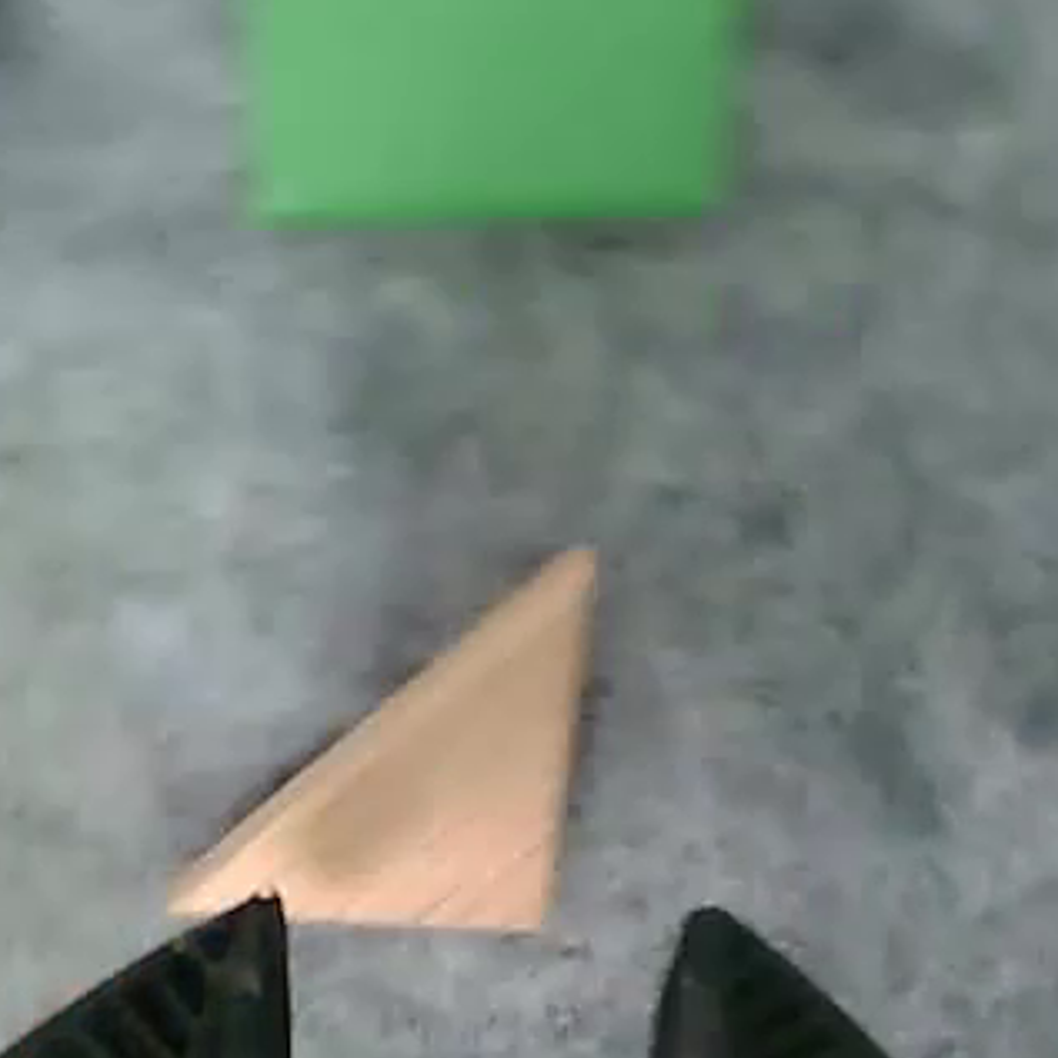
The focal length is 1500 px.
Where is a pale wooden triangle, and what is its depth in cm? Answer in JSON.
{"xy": [432, 799], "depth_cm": 13.0}
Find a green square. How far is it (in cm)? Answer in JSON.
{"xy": [498, 48], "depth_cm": 10.7}
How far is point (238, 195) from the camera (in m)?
0.120
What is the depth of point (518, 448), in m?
0.126
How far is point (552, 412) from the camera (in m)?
0.125
